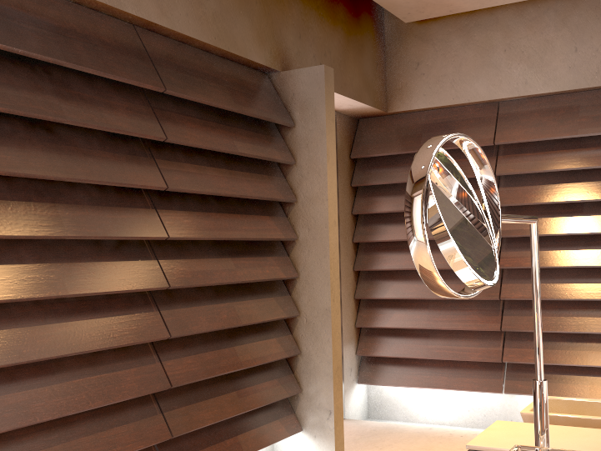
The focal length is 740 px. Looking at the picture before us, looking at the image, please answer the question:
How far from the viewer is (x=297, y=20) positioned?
12.9ft

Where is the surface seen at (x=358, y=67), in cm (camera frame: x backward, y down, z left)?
(-457, -98, -36)

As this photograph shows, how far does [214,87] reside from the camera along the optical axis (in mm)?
3220

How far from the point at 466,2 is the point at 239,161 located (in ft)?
5.88

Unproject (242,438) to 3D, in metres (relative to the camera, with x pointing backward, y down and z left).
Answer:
(-3.27, 0.94, 0.25)

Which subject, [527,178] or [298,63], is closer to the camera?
[298,63]

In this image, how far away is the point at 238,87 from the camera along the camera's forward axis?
3.42 meters

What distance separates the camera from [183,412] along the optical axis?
2933mm

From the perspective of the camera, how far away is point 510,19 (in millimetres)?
4540

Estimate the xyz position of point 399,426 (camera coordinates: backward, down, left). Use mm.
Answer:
(-4515, 1230, -608)

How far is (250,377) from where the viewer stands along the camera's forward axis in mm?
3397

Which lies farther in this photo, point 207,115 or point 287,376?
point 287,376

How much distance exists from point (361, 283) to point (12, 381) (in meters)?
2.99

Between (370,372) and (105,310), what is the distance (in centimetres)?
265

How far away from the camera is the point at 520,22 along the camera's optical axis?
4506 millimetres

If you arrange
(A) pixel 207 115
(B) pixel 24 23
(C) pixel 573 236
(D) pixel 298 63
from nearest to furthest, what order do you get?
(B) pixel 24 23
(A) pixel 207 115
(D) pixel 298 63
(C) pixel 573 236

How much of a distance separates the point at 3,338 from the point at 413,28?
11.5 feet

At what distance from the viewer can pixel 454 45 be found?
4714 mm

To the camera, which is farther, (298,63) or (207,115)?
(298,63)

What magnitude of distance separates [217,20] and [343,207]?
1879mm

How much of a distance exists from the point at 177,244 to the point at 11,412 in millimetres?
1005

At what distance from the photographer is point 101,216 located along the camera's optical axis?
8.52ft

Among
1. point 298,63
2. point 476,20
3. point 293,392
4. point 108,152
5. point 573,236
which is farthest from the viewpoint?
point 476,20
